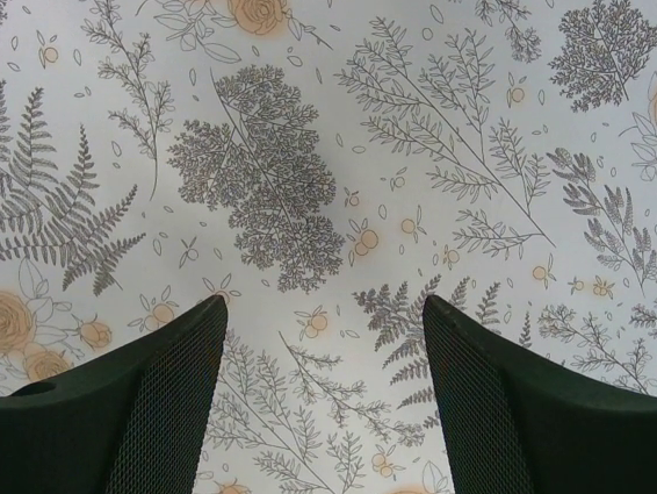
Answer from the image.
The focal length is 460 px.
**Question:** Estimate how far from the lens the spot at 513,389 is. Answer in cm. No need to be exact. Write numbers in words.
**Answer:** Eight centimetres.

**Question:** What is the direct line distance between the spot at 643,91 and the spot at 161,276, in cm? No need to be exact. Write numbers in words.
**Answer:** Thirty centimetres.

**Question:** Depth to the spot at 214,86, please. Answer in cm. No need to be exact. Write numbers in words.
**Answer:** Twenty-five centimetres.

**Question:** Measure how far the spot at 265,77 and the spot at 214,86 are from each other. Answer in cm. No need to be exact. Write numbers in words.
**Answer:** Three centimetres.

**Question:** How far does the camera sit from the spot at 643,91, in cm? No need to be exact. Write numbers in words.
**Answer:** Twenty-six centimetres.

